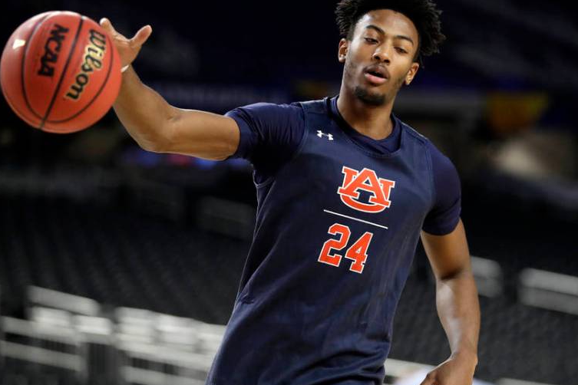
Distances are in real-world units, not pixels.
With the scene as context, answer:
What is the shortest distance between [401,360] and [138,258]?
9.11 metres

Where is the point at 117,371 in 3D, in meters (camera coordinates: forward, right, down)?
(18.71, -1.60, 1.66)

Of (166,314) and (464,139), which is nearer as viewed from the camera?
(166,314)

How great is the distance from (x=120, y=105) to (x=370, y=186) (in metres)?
0.94

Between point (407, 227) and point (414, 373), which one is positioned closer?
point (407, 227)

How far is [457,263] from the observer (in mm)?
6050

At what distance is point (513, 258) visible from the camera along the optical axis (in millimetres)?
33065

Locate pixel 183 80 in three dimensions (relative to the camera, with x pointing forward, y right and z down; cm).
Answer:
(3861, -203, -215)

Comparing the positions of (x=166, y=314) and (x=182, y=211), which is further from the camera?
(x=182, y=211)

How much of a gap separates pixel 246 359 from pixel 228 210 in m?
33.6

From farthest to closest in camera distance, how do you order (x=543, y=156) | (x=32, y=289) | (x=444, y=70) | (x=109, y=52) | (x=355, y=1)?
(x=543, y=156) > (x=444, y=70) > (x=32, y=289) > (x=355, y=1) > (x=109, y=52)

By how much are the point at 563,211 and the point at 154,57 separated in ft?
34.8

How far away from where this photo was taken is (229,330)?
5.30 m

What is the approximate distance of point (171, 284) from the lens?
90.9 ft

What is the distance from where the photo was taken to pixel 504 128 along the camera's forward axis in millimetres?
44744

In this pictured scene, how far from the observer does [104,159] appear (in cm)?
4339

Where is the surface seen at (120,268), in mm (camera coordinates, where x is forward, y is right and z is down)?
(28806, -2401, 1080)

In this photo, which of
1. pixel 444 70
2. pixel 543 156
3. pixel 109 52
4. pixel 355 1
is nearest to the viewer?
pixel 109 52

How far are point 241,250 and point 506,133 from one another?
1352cm

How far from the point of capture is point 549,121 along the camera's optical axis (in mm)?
44073

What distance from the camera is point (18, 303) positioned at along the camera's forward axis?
21.0m

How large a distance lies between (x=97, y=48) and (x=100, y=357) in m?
14.3

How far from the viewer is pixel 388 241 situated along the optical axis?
17.5ft
